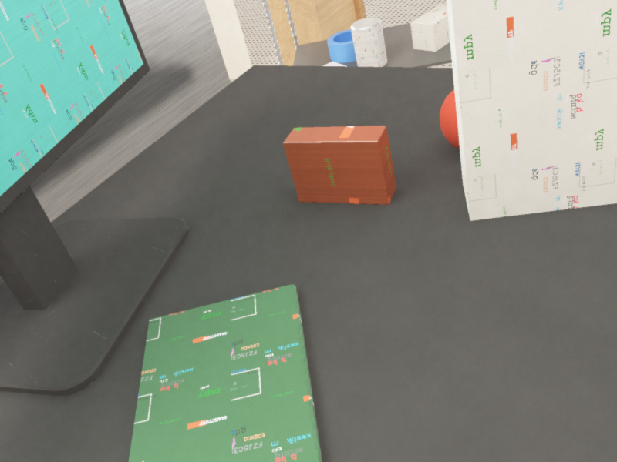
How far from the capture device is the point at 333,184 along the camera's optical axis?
1.937 feet

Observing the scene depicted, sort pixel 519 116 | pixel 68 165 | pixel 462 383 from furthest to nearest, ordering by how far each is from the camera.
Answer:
1. pixel 68 165
2. pixel 519 116
3. pixel 462 383

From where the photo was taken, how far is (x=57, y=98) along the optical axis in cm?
55.9

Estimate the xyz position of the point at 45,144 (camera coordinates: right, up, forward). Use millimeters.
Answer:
(-231, 76, 544)

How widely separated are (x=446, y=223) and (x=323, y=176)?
12.5 centimetres

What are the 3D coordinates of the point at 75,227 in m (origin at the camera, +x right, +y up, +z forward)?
(-0.249, 0.004, 0.660)

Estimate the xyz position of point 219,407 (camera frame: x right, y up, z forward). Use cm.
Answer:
(-6.0, -12.0, 42.0)

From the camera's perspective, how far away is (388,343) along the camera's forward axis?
0.45 metres

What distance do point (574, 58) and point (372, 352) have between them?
25.5 centimetres

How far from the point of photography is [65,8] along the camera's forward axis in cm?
57.0

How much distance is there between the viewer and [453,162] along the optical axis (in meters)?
0.62

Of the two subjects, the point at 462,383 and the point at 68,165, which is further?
the point at 68,165

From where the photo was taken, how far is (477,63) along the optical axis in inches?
17.75

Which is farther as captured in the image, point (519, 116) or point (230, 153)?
point (230, 153)

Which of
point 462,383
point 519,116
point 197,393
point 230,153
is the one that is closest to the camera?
point 462,383

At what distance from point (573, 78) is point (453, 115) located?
15.0 cm

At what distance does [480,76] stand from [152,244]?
0.34m

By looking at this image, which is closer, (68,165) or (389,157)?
(389,157)

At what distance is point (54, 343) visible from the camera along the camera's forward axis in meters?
0.51

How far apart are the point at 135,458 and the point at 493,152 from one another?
347 mm

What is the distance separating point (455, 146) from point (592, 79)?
0.576 ft

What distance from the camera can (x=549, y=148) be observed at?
1.598 feet

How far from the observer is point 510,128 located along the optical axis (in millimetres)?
480
